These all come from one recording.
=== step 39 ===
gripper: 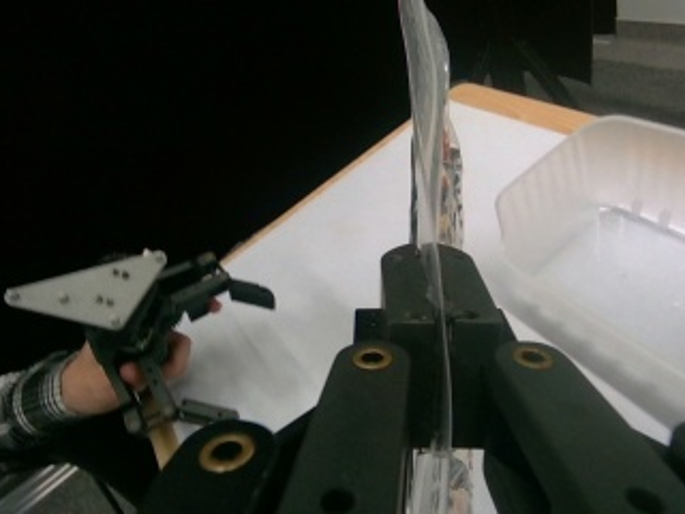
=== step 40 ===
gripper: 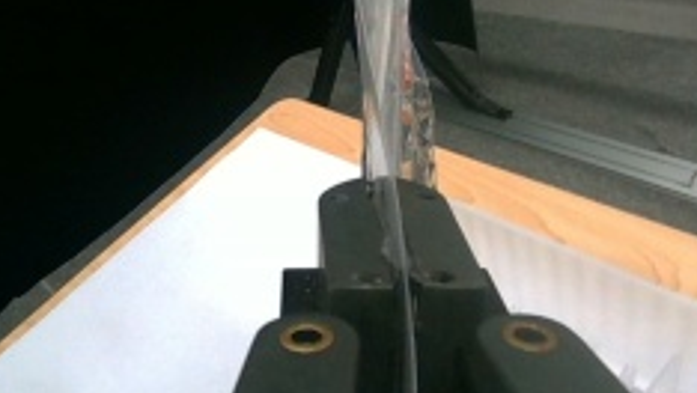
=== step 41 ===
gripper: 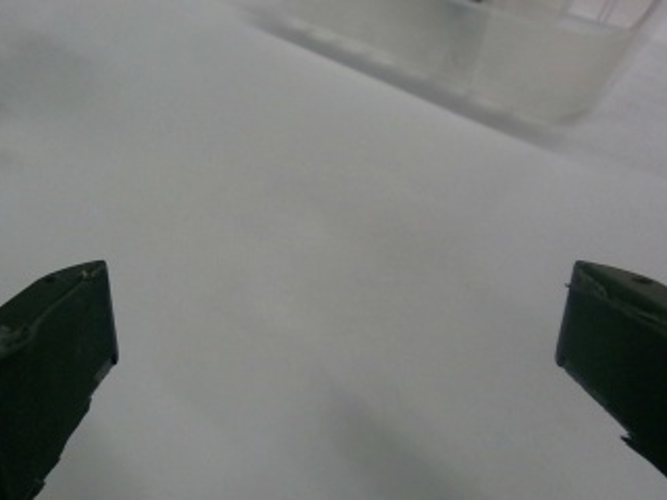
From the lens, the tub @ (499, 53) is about 23.9 cm away.
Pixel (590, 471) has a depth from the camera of 15.1 cm.
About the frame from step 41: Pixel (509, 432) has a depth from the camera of 15.8 cm.
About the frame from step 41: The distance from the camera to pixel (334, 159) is 24.1 cm.
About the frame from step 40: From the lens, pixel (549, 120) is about 151.5 cm away.
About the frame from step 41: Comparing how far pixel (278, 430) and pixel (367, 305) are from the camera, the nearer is pixel (278, 430).
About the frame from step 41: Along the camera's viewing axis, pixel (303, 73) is 28.9 cm out.
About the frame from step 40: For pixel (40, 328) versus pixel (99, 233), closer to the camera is pixel (40, 328).
